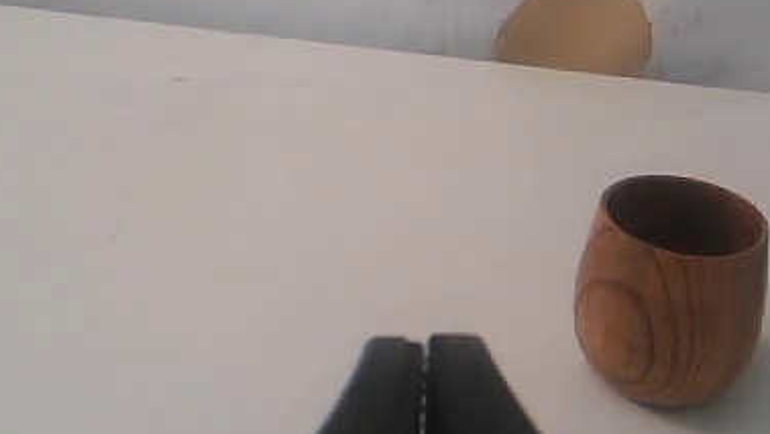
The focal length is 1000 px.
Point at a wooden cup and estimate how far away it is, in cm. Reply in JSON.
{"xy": [675, 259], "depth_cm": 30.4}
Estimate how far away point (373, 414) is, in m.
0.094
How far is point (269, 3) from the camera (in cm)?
64.4
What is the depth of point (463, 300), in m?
0.390
